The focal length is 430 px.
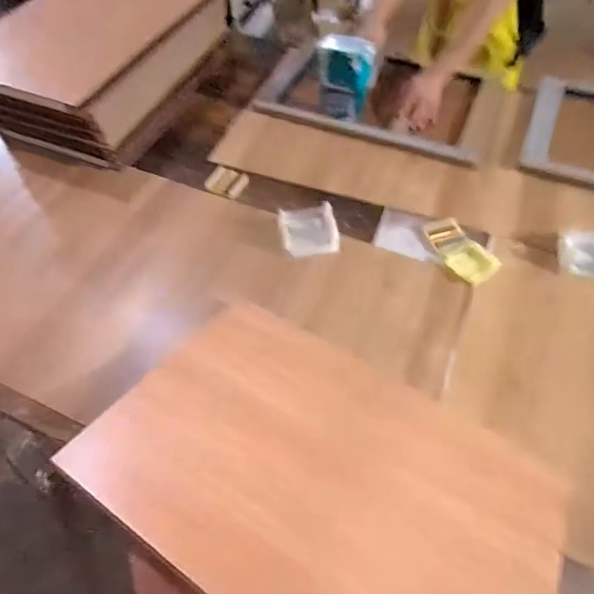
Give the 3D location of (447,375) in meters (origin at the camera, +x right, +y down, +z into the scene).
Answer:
(0.245, 0.127, 0.694)

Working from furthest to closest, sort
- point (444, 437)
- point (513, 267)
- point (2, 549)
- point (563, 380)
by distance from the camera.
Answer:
1. point (2, 549)
2. point (513, 267)
3. point (563, 380)
4. point (444, 437)

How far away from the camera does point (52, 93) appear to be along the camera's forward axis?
105.8 centimetres

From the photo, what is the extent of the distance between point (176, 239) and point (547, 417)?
0.714 metres

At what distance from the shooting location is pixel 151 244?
0.837 metres

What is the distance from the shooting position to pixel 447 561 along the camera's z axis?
0.504 meters

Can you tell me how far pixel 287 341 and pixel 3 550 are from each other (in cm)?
124.1

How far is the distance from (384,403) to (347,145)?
26.64 inches

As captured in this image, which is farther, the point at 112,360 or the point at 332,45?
the point at 332,45

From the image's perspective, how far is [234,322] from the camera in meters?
0.698

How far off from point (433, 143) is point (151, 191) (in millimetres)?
651

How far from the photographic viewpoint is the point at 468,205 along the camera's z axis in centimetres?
94.3

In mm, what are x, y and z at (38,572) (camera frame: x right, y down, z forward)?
(-760, 810, 1256)

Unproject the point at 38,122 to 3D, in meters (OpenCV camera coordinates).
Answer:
(-0.566, -0.383, 0.936)

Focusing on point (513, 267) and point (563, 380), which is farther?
point (513, 267)

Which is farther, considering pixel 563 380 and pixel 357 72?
pixel 357 72

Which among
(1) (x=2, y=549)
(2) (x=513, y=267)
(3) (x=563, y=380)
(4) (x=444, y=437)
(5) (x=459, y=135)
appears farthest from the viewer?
(1) (x=2, y=549)

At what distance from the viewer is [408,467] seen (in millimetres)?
581

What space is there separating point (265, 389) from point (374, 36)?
0.892m

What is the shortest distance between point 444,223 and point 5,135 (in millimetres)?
984

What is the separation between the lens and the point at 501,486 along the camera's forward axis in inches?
20.75

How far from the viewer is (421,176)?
952mm

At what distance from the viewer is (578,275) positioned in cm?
78.7
